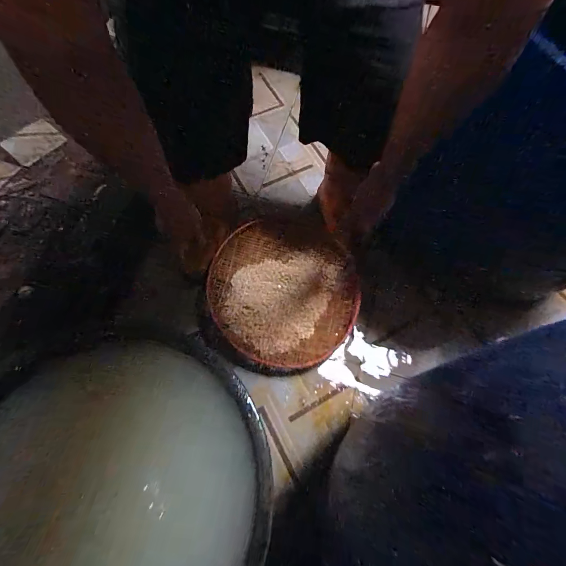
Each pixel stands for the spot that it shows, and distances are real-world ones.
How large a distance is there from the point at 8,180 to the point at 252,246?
67.8 centimetres

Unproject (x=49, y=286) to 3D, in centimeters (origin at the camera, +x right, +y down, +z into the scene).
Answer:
(-50.8, 0.6, 69.5)

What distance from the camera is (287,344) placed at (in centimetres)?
78.9

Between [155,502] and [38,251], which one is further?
[38,251]

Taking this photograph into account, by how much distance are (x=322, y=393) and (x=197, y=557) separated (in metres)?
0.413

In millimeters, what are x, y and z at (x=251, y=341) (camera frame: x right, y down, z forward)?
(-76, 142, 781)

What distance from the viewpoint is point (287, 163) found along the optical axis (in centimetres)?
104.1

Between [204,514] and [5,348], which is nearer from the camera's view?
[204,514]

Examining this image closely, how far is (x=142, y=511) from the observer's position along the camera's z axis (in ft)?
1.487

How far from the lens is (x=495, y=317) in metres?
0.482

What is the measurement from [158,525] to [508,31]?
2.818 feet

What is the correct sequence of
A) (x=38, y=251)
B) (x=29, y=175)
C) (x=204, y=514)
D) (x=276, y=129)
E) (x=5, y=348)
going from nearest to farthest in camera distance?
1. (x=204, y=514)
2. (x=5, y=348)
3. (x=38, y=251)
4. (x=29, y=175)
5. (x=276, y=129)

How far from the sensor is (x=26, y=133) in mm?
948

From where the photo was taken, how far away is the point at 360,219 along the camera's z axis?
0.778 m

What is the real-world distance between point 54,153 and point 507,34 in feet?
3.498

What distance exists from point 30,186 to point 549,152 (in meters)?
1.119

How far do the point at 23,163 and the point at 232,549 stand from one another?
41.70 inches

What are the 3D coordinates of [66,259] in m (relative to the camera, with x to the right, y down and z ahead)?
(-0.498, -0.057, 0.731)

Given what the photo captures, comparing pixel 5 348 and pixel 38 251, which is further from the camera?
pixel 38 251

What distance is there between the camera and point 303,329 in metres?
0.805

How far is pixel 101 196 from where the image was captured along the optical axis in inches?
31.23

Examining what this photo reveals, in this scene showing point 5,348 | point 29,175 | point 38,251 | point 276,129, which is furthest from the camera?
point 276,129

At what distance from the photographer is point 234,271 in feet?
2.781
